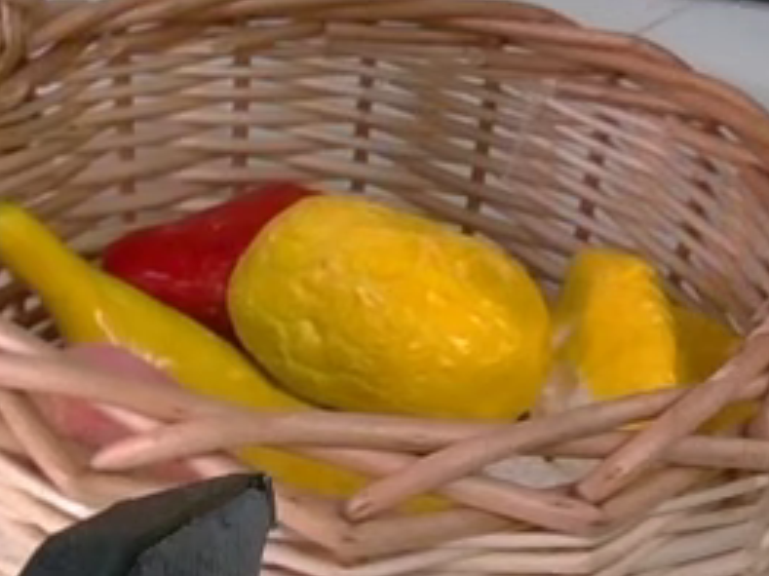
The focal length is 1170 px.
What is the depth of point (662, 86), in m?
0.275
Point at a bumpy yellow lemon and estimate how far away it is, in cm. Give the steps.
Position in the image: (381, 311)
Edges: (237, 268), (544, 365)
Size in pixels = sqrt((544 - 237)**2 + (365 - 268)**2) = 322 px
True size ~ 6.9 cm
Depth = focal length * true size / size in pixels = 1170 * 6.9 / 322 = 25.1 cm
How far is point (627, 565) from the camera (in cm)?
17.2
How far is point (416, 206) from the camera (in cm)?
31.5
